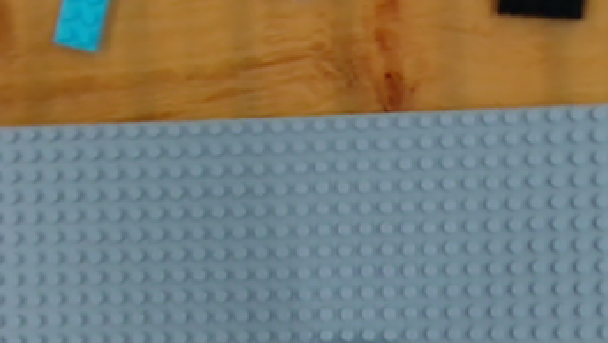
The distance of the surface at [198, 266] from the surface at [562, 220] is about 0.135 m.
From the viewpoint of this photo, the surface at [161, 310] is 0.302 m away.
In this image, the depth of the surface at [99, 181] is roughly 0.307 m.
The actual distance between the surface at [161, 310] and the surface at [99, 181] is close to 0.054 m.
